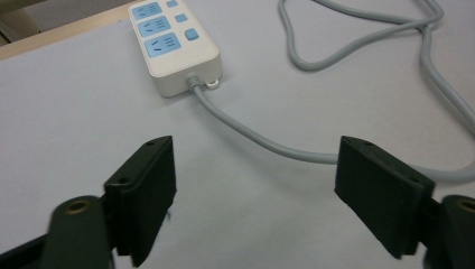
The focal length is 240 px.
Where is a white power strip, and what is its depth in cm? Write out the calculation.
Position in the image: (180, 52)
Opposite edges: (145, 57), (206, 34)
Apparent size = sqrt((206 - 145)**2 + (57 - 34)**2) = 65 px
Physical size ~ 6.7 cm
Depth = focal length * physical size / apparent size = 240 * 6.7 / 65 = 24.7 cm
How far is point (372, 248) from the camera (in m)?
0.15
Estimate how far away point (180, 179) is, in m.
0.19
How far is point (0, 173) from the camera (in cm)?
21.0
